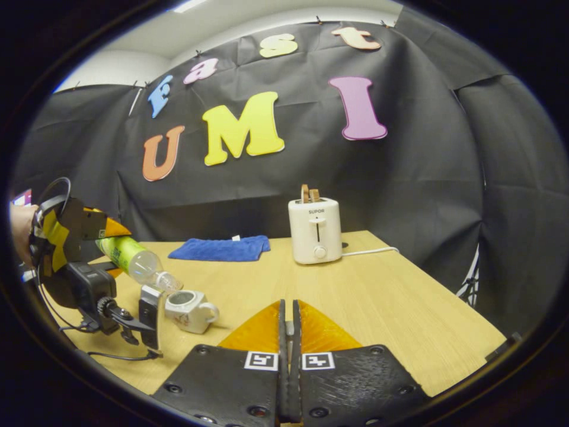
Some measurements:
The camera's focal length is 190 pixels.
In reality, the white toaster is 11.7 centimetres wide.
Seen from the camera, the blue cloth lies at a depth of 59.2 centimetres.
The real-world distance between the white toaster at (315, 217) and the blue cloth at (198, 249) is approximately 42.8 centimetres.
